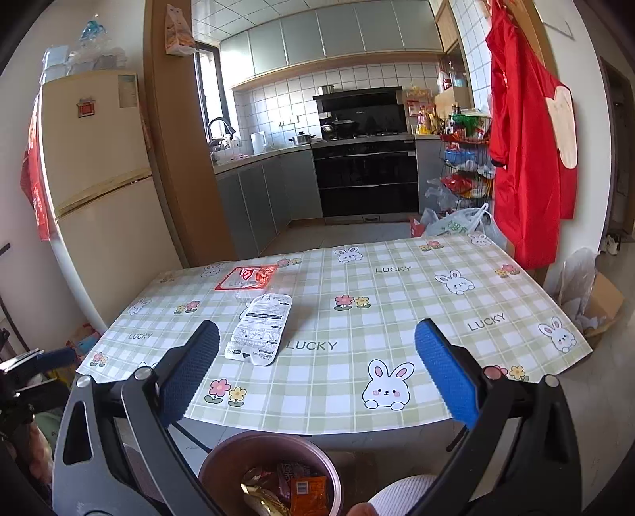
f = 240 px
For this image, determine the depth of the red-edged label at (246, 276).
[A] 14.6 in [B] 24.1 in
[B] 24.1 in

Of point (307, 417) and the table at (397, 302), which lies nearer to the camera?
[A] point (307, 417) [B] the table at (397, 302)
[A] point (307, 417)

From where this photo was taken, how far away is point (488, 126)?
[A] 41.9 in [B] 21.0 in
[A] 41.9 in

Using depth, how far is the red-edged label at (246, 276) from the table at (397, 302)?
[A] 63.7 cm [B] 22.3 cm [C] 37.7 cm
[C] 37.7 cm

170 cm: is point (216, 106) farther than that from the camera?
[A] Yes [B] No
[A] Yes

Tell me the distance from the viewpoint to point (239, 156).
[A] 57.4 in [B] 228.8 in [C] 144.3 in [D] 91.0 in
[D] 91.0 in

